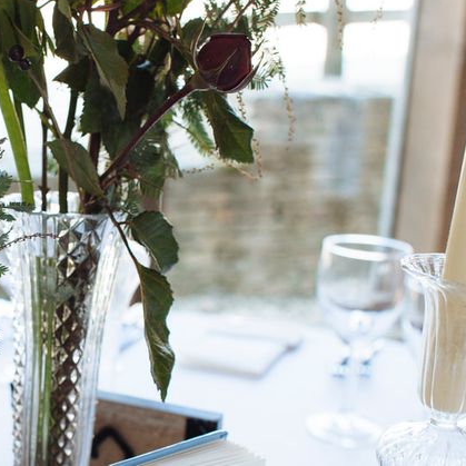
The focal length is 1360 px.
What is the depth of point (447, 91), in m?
1.470
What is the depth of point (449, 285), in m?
0.805
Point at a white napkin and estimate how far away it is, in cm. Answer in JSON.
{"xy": [238, 346], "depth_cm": 115.6}
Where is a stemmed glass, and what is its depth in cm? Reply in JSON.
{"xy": [357, 318], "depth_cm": 106.8}
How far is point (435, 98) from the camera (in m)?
1.494
